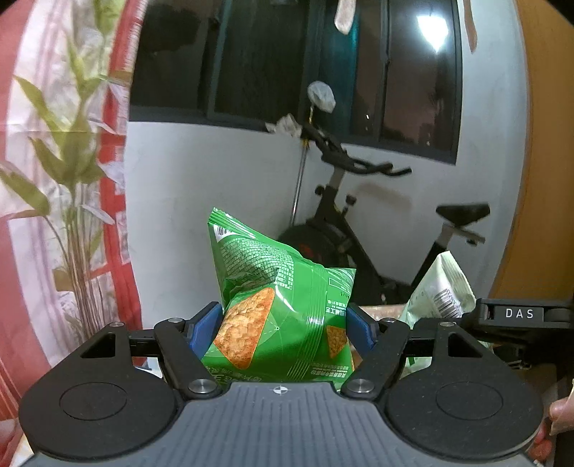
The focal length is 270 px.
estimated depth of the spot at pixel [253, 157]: 1.316 m
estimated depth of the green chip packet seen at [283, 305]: 0.122 m
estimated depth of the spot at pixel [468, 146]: 0.990 m
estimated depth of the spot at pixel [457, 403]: 0.045 m
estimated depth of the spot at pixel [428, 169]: 1.146 m
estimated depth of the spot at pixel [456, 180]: 1.064 m
